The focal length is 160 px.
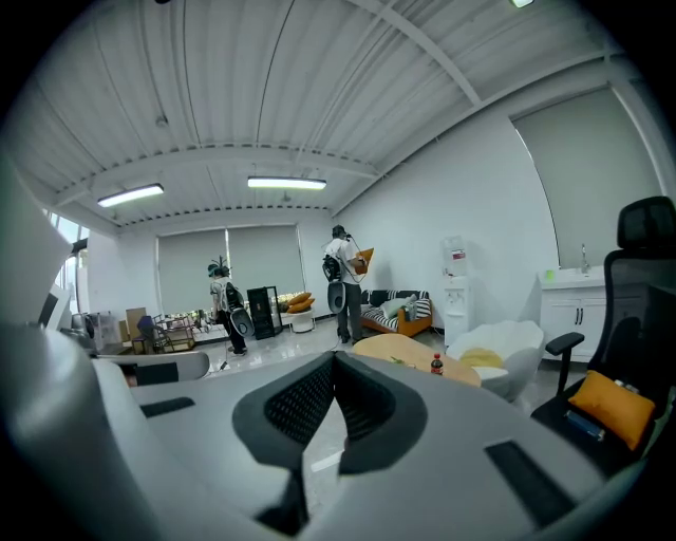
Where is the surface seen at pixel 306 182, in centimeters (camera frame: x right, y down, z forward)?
(-44.4, -133.7, 208.7)

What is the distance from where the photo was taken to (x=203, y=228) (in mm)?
2729

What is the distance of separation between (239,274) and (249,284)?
1.090 feet

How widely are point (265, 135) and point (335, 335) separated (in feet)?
10.126

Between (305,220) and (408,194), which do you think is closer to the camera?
(408,194)

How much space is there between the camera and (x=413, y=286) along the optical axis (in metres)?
2.356

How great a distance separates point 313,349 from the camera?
226.3cm

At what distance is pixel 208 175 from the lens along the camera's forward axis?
1.752 metres

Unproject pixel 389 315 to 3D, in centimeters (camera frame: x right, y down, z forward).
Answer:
(69.3, 54.2, 205.9)

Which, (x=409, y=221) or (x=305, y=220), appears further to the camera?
(x=305, y=220)

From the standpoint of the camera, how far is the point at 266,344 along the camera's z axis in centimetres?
254.9

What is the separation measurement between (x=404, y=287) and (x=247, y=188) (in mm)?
3211

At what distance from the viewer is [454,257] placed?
4.986 feet

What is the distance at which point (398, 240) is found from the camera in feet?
8.176

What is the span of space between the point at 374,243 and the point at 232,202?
2.956 meters

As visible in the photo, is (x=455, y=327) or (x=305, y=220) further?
(x=305, y=220)

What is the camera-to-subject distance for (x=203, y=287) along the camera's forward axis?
279.8 cm
